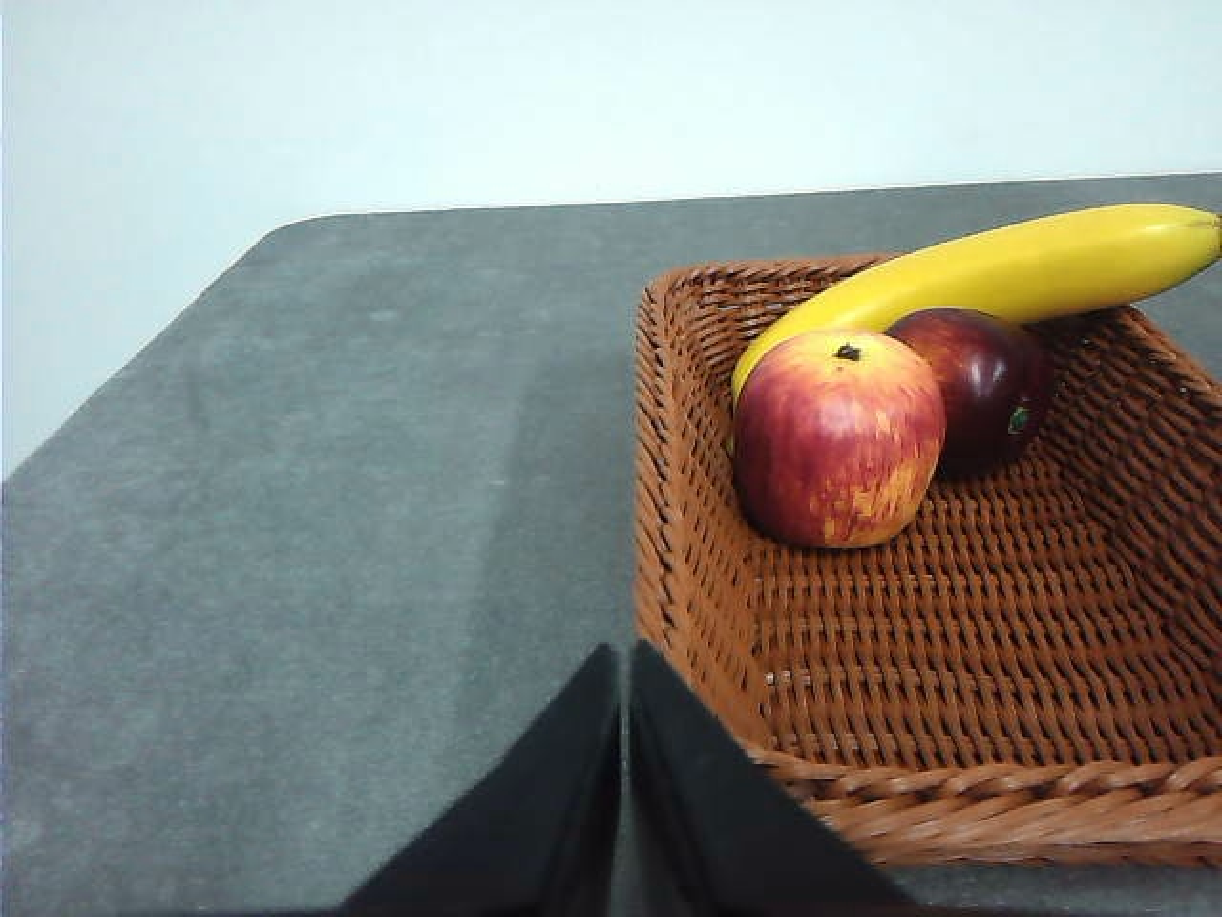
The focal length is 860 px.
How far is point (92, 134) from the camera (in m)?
0.666
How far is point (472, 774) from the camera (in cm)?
24.9
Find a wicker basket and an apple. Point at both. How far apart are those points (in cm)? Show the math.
Wicker basket: pixel (986, 686), depth ≈ 25.7 cm
Apple: pixel (837, 411), depth ≈ 27.2 cm
Difference across the image ≈ 9.1 cm
Depth difference = 27.2 - 25.7 = 1.5 cm
Total distance = sqrt(difference across the image^2 + depth difference^2) = sqrt(9.1^2 + 1.5^2) = 9.2 cm
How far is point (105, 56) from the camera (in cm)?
63.8
